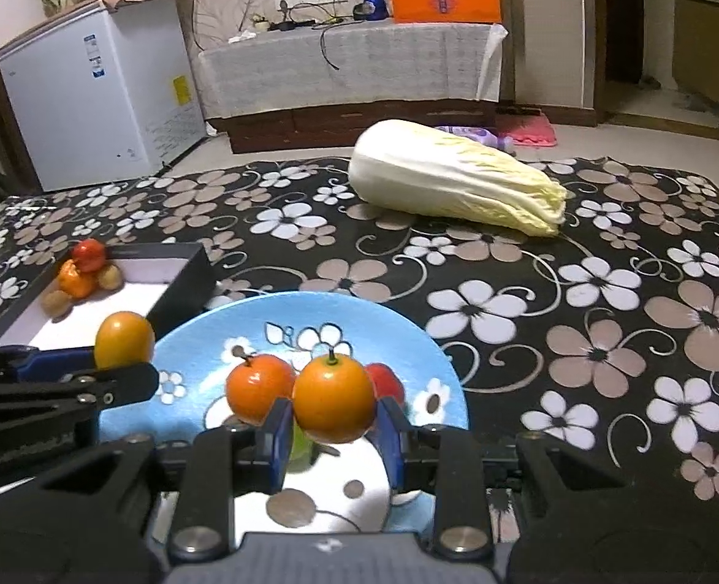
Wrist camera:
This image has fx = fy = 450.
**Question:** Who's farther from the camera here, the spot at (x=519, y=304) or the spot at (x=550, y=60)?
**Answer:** The spot at (x=550, y=60)

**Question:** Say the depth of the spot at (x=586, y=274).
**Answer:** Around 13.3 inches

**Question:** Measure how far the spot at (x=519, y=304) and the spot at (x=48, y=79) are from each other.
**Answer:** Around 87.2 inches

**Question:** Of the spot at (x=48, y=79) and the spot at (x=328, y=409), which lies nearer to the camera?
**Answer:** The spot at (x=328, y=409)

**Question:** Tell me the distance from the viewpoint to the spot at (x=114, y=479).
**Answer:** Around 2.6 inches

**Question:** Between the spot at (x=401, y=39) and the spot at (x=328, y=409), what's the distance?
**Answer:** Around 66.3 inches

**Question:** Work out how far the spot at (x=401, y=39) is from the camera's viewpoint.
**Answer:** Around 59.1 inches

